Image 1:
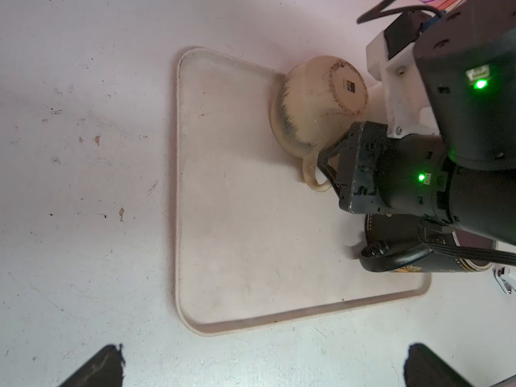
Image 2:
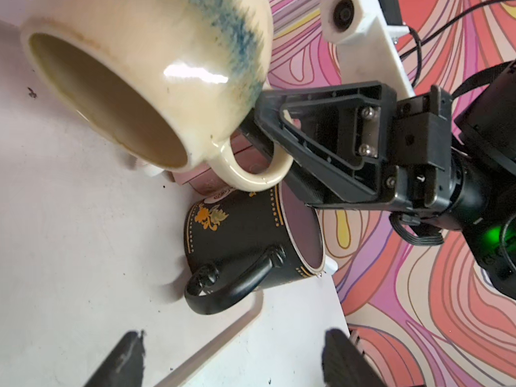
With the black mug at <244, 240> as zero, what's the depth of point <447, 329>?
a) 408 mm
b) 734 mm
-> a
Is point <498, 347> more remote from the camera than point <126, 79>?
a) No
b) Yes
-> b
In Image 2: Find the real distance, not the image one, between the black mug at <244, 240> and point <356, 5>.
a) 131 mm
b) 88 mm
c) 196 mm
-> c
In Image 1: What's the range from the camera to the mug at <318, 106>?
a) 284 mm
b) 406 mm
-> a
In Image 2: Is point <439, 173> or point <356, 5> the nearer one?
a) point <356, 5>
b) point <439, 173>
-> b
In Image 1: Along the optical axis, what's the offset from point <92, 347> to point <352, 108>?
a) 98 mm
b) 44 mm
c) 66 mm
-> c
